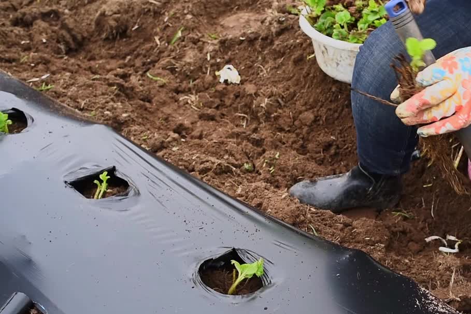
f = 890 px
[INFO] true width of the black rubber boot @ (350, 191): 0.1 meters.
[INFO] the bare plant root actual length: 0.3 meters.
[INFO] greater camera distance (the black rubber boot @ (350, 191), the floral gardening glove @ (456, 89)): The black rubber boot.
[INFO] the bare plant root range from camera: 2.0 meters.
